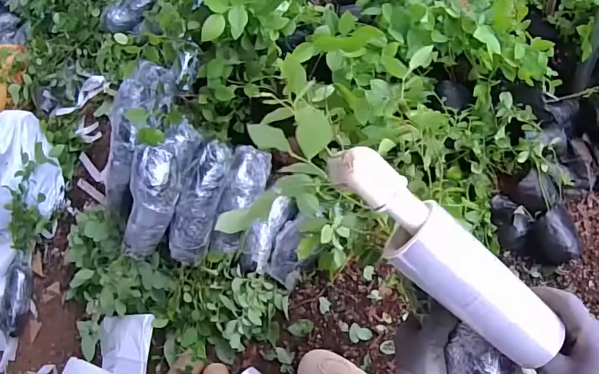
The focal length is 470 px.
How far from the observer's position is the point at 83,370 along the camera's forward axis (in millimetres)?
682

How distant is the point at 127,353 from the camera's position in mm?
760

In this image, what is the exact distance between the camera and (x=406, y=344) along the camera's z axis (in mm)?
406

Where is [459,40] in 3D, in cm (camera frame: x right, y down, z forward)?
(25.3, -25.1, 73.5)

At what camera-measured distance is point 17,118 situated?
0.950 m

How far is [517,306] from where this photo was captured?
30.5cm

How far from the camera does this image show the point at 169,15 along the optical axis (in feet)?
3.420

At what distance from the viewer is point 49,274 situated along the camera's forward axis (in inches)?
37.34

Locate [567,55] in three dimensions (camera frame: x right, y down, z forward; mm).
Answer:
(509, -282, 806)

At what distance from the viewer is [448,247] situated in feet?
0.983

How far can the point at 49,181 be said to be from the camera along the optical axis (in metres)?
1.005

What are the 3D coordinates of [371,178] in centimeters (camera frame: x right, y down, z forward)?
(4.5, -0.5, 29.0)
